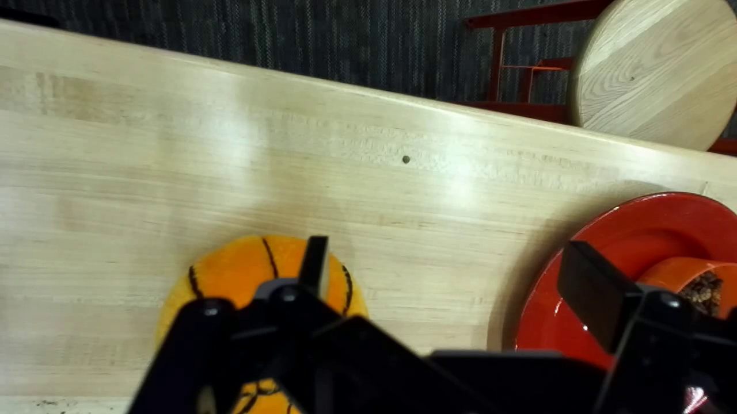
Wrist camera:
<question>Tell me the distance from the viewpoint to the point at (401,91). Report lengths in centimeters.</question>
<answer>Around 127.5cm</answer>
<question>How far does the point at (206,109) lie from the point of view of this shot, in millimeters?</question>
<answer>Around 287mm</answer>
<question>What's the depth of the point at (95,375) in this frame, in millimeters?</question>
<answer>Around 320mm</answer>
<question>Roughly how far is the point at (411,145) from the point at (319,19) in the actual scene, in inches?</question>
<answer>Around 39.4in</answer>
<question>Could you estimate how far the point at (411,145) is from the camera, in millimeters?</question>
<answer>Around 324mm</answer>
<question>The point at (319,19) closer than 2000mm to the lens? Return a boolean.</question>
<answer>True</answer>
